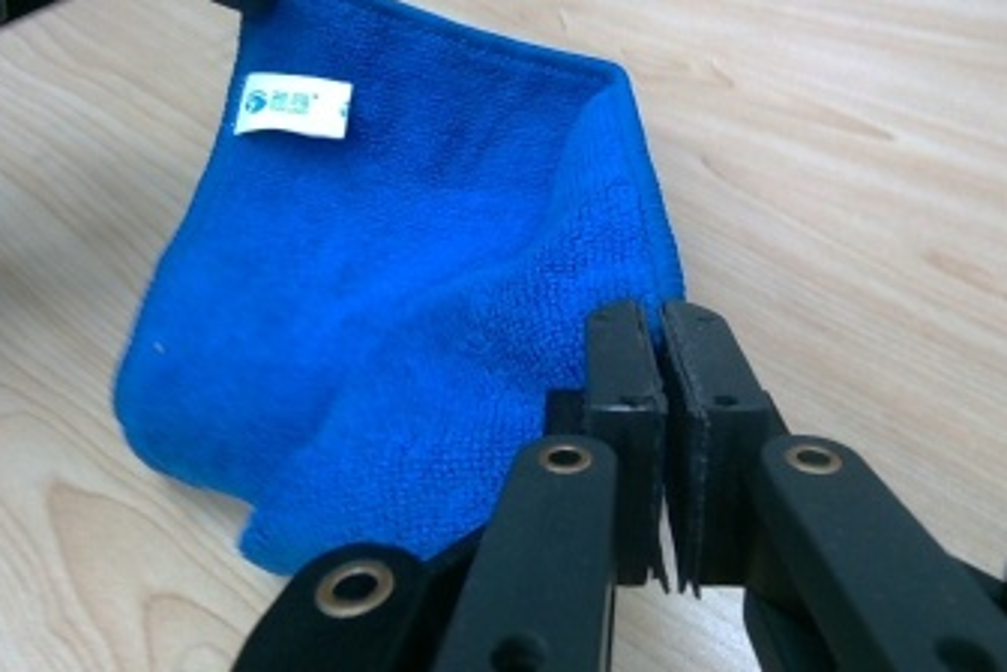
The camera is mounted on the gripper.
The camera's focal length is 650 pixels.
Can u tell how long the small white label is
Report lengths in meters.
0.035 m, roughly.
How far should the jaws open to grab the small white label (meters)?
0.018 m, roughly.
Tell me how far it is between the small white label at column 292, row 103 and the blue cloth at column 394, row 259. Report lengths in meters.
~0.061 m
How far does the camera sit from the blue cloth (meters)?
Roughly 0.219 m.
